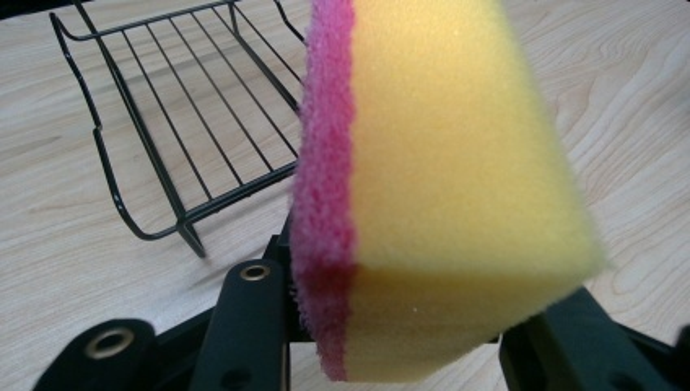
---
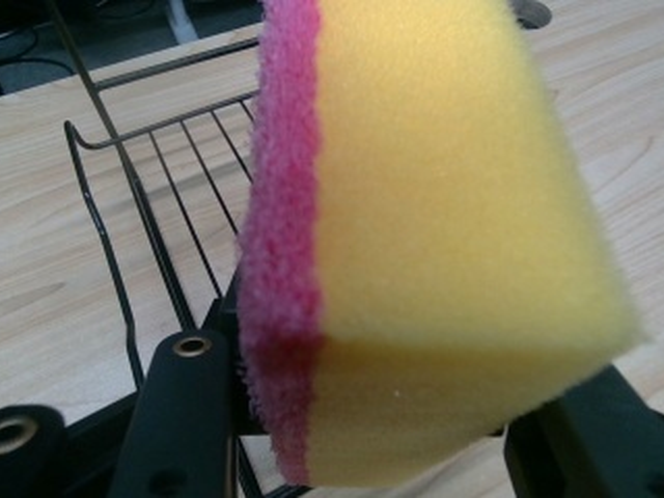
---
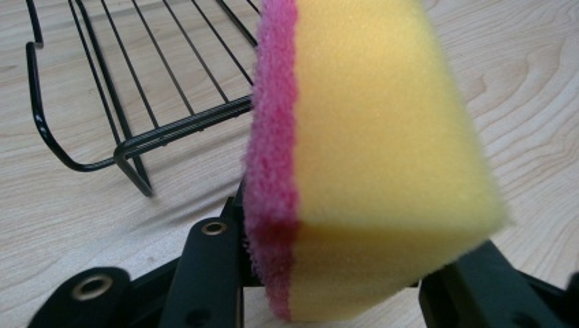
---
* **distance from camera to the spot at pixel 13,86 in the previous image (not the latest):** 1309 mm
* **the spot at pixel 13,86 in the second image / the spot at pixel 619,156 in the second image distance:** 1599 mm
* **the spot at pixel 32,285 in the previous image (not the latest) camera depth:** 221 mm
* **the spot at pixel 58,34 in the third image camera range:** 222 mm
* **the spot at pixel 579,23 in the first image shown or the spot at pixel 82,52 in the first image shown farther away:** The spot at pixel 579,23 in the first image shown
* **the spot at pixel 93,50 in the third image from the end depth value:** 301 mm
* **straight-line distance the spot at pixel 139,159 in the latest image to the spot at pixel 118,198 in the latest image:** 25 mm
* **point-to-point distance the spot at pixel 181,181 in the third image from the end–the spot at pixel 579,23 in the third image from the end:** 413 mm
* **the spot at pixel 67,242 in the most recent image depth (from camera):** 142 mm
